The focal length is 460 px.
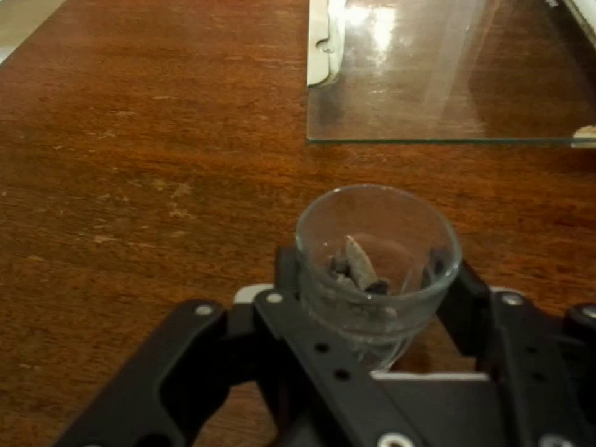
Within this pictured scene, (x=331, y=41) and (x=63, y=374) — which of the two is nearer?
(x=63, y=374)

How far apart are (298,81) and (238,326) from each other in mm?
228

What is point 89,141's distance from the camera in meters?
0.288

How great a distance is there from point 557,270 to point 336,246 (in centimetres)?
10.4

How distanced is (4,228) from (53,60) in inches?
6.82

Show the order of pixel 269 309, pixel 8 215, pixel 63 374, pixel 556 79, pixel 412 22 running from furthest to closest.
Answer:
pixel 412 22
pixel 556 79
pixel 8 215
pixel 63 374
pixel 269 309

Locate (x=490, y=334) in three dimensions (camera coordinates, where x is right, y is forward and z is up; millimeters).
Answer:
(45, 109, -26)

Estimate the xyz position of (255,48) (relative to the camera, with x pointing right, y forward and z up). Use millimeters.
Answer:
(-32, 341, 131)

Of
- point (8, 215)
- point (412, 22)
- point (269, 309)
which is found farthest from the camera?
point (412, 22)

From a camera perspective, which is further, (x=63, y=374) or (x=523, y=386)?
(x=63, y=374)

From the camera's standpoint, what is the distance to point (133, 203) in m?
0.250

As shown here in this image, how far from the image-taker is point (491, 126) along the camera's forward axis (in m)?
0.266

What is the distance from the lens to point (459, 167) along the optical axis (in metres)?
0.249

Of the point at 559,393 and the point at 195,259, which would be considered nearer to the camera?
the point at 559,393

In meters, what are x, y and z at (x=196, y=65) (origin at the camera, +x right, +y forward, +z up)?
(-0.075, 0.333, 0.116)

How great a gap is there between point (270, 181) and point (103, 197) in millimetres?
96

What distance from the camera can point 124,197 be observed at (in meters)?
0.254

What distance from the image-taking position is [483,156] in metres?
0.252

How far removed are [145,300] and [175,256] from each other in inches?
1.03

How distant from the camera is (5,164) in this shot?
0.919 ft

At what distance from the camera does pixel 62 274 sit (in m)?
0.224

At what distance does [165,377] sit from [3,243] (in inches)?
7.86

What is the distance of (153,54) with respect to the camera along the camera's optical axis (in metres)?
0.347
